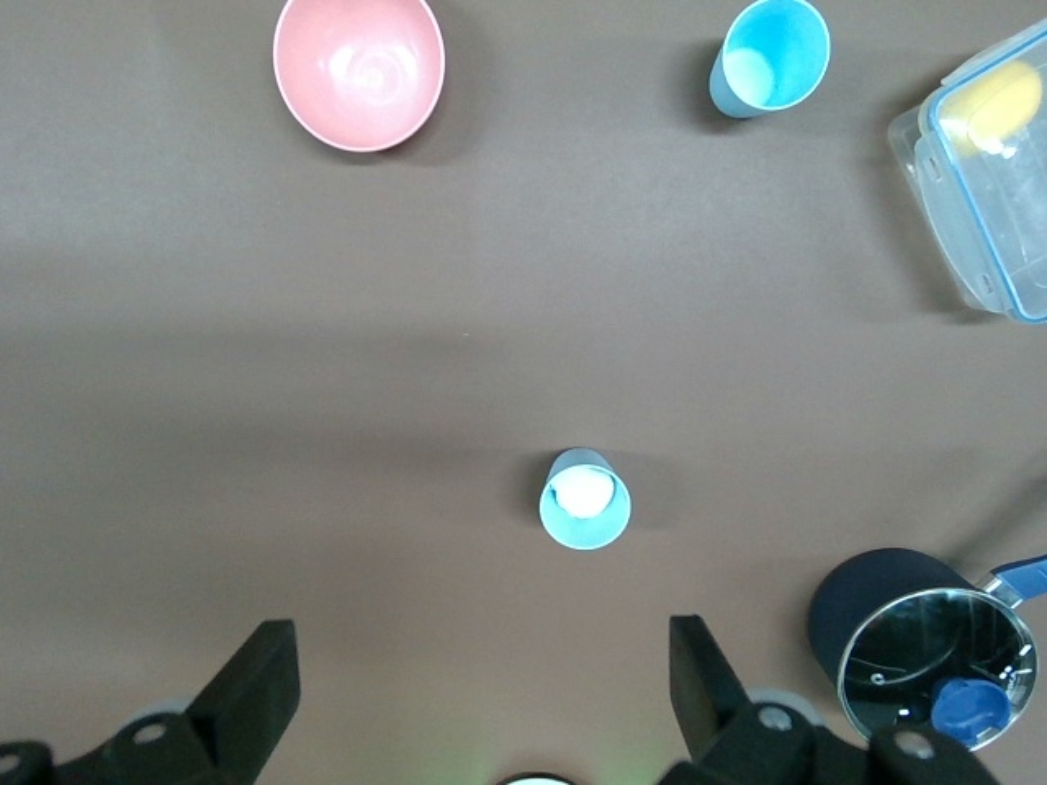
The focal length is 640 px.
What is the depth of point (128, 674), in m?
0.683
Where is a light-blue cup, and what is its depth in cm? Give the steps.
Pixel: (576, 532)
Edge pixels: (540, 498), (629, 498)
Span in the image = 629 - 540 = 89 px
Physical span ≈ 7.9 cm
Distance = focal length × physical span / span in the image = 640 × 7.9 / 89 = 56.8 cm
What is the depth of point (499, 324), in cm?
58.5
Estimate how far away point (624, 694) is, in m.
0.668
